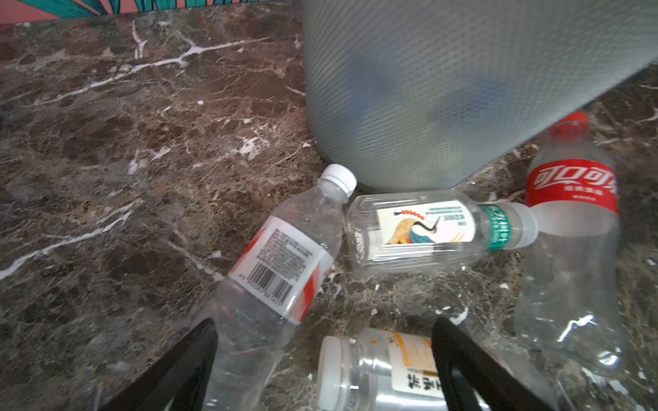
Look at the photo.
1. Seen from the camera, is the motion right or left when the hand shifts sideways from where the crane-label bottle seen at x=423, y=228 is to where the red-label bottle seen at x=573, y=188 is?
right
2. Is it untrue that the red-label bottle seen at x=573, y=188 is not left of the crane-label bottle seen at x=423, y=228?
no
